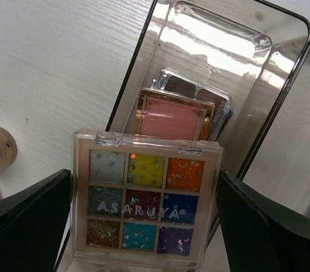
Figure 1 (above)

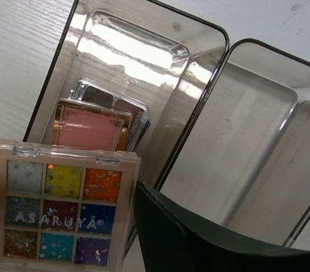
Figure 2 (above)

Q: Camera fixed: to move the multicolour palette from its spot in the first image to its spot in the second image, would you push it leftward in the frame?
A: yes
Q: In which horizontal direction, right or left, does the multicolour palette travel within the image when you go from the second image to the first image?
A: right
